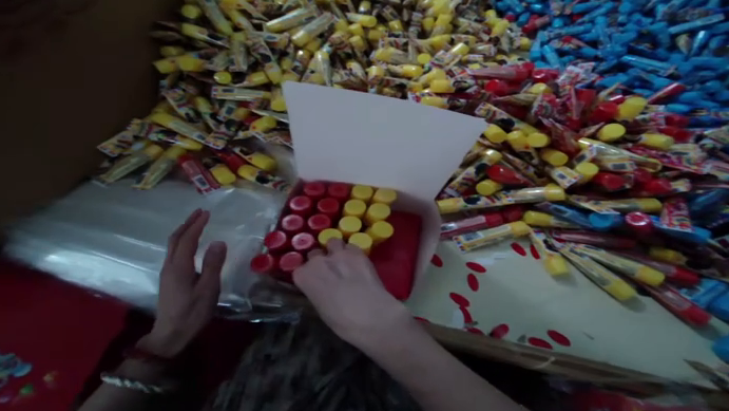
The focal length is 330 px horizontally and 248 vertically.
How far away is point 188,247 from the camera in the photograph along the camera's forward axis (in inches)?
13.96

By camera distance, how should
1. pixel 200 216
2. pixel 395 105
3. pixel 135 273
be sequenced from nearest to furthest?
pixel 395 105 < pixel 200 216 < pixel 135 273

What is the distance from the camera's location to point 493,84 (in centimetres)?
50.7

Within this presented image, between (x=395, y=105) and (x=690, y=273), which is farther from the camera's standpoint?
(x=690, y=273)

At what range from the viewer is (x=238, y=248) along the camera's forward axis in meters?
0.441

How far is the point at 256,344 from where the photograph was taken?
516mm

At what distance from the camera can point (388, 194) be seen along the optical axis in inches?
16.46

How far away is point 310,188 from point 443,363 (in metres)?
0.263

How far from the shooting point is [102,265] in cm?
45.2

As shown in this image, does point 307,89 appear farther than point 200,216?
No

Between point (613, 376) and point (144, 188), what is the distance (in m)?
0.682

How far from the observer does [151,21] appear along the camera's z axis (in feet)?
1.602

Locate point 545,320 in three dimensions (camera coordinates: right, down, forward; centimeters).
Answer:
(23.8, 19.5, 46.5)

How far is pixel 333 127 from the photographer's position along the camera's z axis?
0.297 metres

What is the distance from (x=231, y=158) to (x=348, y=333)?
39.9cm

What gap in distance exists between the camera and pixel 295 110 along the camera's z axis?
0.284 meters

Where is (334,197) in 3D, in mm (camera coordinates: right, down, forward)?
(-37, -14, 417)

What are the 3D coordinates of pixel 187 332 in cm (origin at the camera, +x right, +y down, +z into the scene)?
(-15.7, 14.6, 32.7)

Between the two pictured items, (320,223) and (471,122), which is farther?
(320,223)

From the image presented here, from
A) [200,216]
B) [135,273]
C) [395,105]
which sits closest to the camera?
[395,105]

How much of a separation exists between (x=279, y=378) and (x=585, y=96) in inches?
27.73

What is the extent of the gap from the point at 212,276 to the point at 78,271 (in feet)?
0.781

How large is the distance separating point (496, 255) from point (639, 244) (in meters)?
0.225
